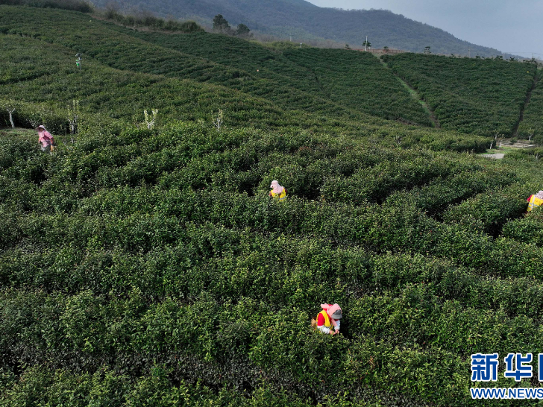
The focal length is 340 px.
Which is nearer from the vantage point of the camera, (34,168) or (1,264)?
(1,264)

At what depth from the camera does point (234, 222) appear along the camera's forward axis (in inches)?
396

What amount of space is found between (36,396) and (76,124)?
13.9 metres

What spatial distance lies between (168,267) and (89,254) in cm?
198

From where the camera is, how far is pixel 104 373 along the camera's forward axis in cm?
625

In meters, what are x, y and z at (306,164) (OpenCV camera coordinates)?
(1.38, -1.52, 13.21)

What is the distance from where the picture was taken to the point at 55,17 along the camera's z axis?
46.1 m

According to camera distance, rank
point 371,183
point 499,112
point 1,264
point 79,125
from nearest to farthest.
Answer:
point 1,264 < point 371,183 < point 79,125 < point 499,112

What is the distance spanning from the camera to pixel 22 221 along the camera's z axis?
9.59 m

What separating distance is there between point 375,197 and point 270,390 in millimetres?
7843

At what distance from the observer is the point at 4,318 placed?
267 inches

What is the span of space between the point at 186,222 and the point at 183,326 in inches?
150

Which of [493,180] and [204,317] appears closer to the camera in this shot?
[204,317]

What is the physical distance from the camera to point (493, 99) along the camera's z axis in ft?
129

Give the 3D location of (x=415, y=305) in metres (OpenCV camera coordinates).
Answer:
(3.01, 2.12, 7.02)

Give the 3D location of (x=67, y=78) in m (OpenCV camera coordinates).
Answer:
(-15.57, -9.55, 26.59)

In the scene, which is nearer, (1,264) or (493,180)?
(1,264)

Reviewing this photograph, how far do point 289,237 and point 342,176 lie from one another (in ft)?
13.8

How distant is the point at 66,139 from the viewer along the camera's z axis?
48.3 ft

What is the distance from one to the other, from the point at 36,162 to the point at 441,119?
113 feet

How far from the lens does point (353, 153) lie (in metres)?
13.8

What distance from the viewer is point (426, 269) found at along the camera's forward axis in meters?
7.87

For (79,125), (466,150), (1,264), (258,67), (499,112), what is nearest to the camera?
(1,264)
